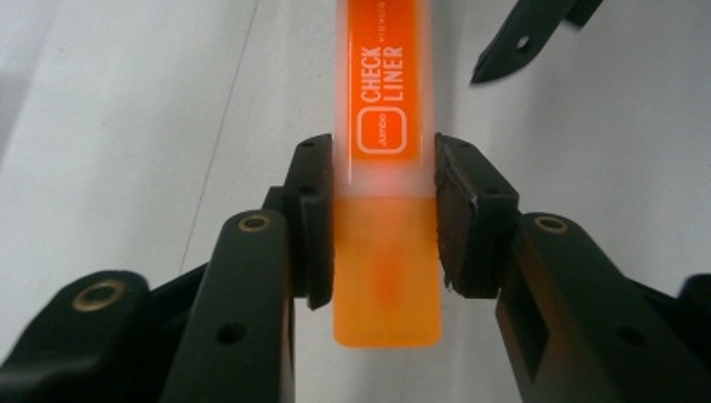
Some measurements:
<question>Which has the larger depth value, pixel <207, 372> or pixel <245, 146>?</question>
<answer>Pixel <245, 146>.</answer>
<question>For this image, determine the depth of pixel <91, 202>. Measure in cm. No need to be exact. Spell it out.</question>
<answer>Sixteen centimetres.</answer>
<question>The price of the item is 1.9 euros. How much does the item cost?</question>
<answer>The item costs 1.9 euros.</answer>
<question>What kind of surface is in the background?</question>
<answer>A plain whitish-grey surface</answer>
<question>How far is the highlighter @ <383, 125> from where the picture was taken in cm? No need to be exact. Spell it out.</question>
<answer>Nine centimetres.</answer>
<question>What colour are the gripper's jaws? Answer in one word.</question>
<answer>Black</answer>
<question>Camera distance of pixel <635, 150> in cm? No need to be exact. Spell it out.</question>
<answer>Fourteen centimetres.</answer>
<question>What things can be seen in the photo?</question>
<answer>A highlighter, gripper jaws and a dark pointed object</answer>
